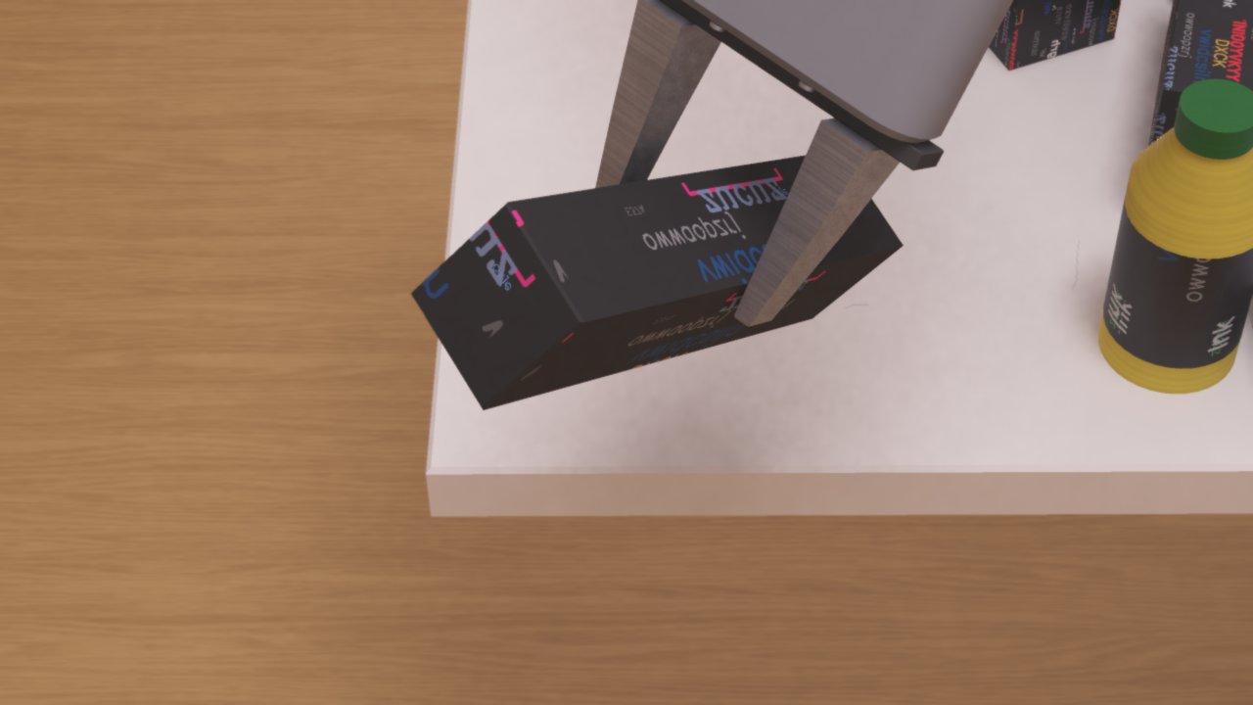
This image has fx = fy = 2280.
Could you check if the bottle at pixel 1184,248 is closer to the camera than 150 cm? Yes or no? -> yes
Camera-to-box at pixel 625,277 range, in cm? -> 62.8 cm
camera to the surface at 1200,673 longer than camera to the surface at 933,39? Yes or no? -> yes
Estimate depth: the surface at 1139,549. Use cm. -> 199.7 cm
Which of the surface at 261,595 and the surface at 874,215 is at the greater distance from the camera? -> the surface at 261,595
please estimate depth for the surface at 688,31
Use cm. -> 67.0 cm
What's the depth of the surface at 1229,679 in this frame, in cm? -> 190.2 cm
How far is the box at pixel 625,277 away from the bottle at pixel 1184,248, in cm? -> 30.6 cm
